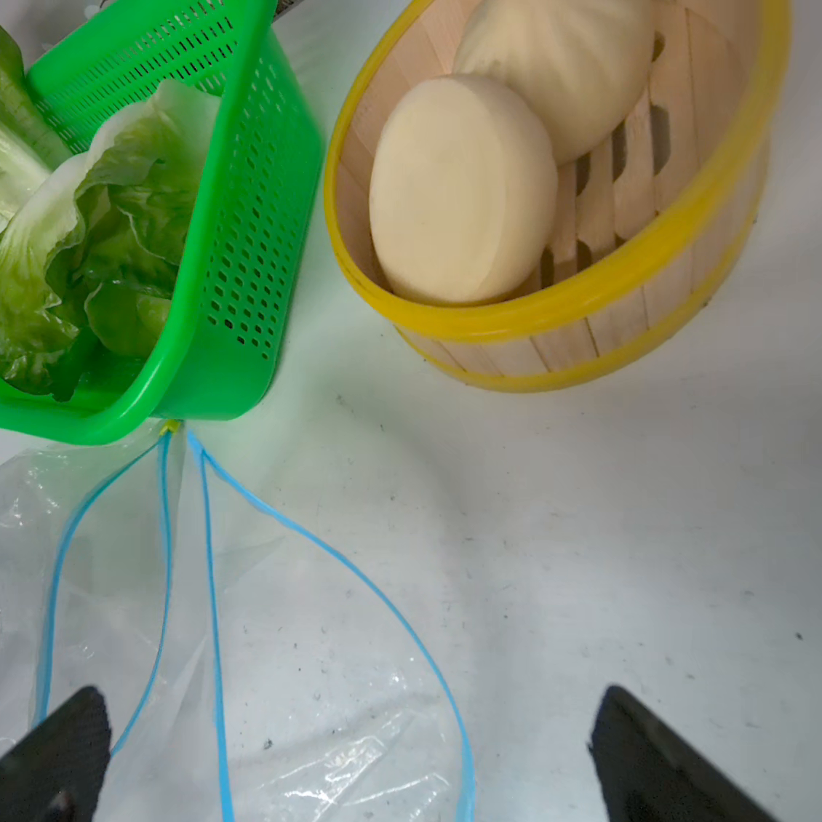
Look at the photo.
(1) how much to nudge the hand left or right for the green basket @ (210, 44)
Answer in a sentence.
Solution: The off-center distance of the green basket @ (210, 44) from the gripper centerline is 3.7 inches left.
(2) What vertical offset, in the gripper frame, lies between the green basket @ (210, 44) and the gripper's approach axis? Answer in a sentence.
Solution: In the gripper's frame, the green basket @ (210, 44) sits relative to its pointing line, up or down, at 6.2 inches up.
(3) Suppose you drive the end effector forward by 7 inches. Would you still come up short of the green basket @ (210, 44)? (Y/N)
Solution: Y
